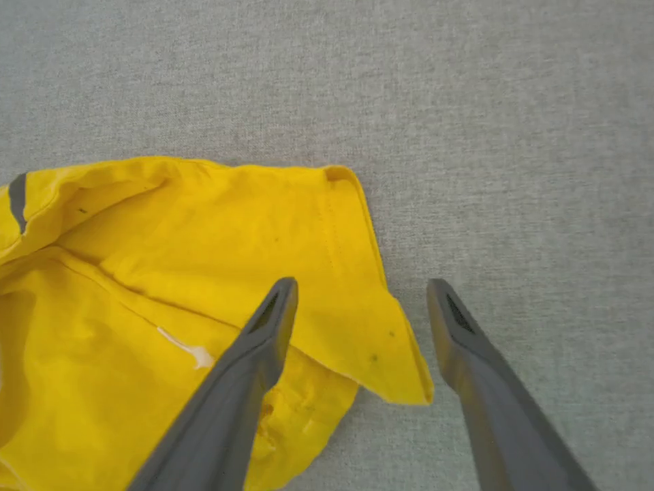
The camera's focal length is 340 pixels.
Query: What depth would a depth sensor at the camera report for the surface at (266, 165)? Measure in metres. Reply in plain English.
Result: The surface at (266, 165) is at a depth of 0.160 m.
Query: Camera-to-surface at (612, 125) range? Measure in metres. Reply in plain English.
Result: The range from the camera to the surface at (612, 125) is 0.124 m.
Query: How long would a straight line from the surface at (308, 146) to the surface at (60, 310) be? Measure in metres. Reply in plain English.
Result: The estimated distance from the surface at (60, 310) to the surface at (308, 146) is 0.126 m.
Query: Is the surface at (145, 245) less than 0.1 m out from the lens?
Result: no
